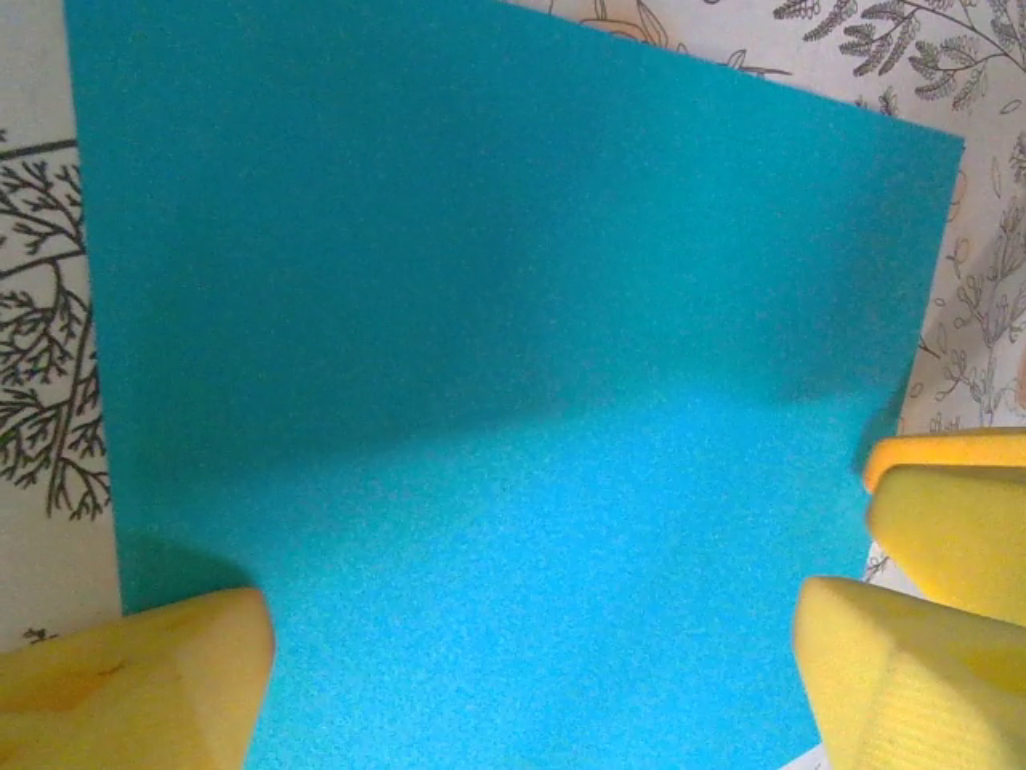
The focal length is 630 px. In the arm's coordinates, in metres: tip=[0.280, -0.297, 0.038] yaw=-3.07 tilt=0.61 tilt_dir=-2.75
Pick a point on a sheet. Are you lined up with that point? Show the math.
Sheet: pixel (481, 369)
Where the gripper would land if it went straight down: (462, 553)
Offset right in the picture ≈ 0.005 m
Offset up in the picture ≈ 0.033 m
Picture right, in the arm's axes = (cos(yaw), sin(yaw)) = (cos(-3.07), sin(-3.07)) = (-0.997, -0.072)
Picture up, in the arm's axes = (-sin(yaw), cos(yaw)) = (0.072, -0.997)
Move = offset right × picture right + offset up × picture up = 0.005 × (-0.997, -0.072) + 0.033 × (0.072, -0.997) = (-0.003, -0.033) m
Goal = tip + move = (0.280, -0.297) + (-0.003, -0.033) = (0.277, -0.330) m
Distance to move = √((-0.003)² + (-0.033)²) = 0.033 m
Lined up (within 0.02 m)? 0.033 ≥ 0.02, so no
